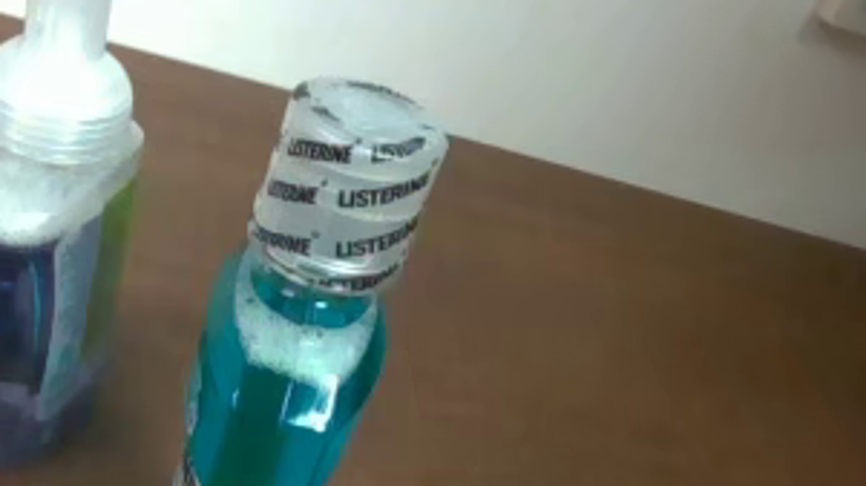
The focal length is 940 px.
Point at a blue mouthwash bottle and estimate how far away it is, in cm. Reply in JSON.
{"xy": [294, 337], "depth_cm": 18.5}
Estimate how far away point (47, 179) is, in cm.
25.8
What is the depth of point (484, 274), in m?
0.498
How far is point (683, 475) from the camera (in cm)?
40.7
